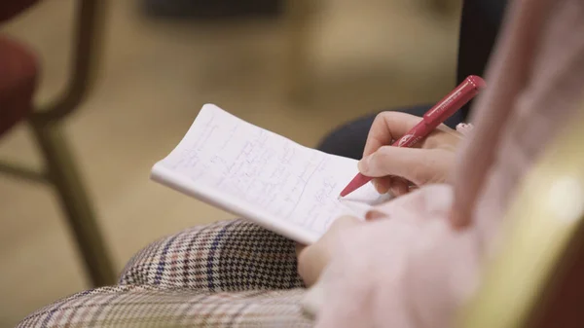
depth reading for the notepad at (262, 176) ... 28 inches
the red pen at (429, 122) size along longest axis ... 5 inches
the red pen at (429, 122) distance from lens ... 29 inches
